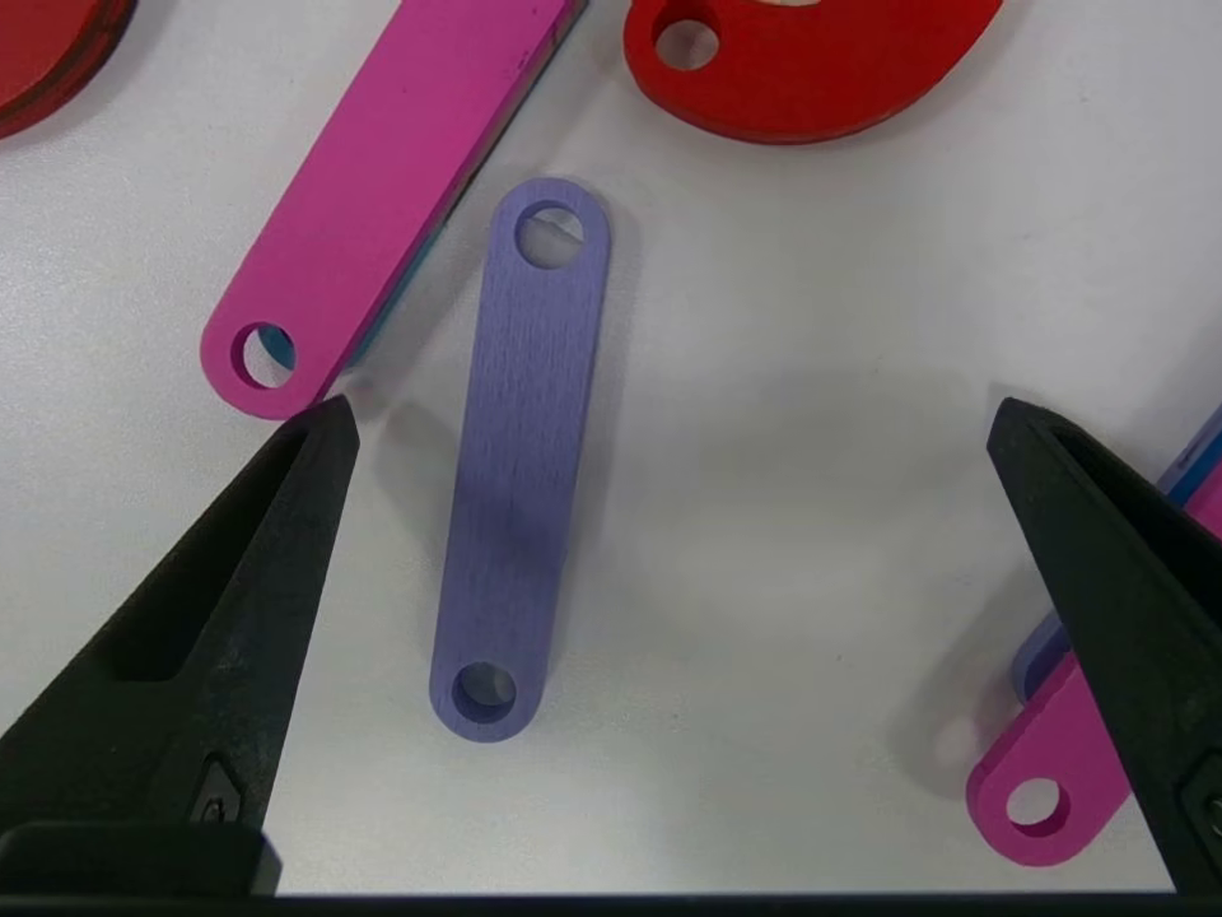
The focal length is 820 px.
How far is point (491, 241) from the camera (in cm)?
12.2
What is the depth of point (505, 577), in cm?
12.7
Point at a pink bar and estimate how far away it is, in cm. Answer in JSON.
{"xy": [388, 191], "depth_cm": 11.8}
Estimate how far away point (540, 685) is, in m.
0.129
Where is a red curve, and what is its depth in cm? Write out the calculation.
Position in the image: (808, 64)
Opposite edges: (630, 72), (948, 72)
Size in the image = 948 − 630 = 318 px
True size ≈ 4.6 cm
Depth = focal length × true size / size in the image = 820 × 4.6 / 318 = 11.9 cm
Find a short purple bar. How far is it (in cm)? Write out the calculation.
Position in the image: (522, 460)
Opposite edges: (479, 742), (560, 178)
Size in the image = √((560 − 479)² + (742 − 178)²) = 570 px
True size ≈ 8.8 cm
Depth = focal length × true size / size in the image = 820 × 8.8 / 570 = 12.7 cm
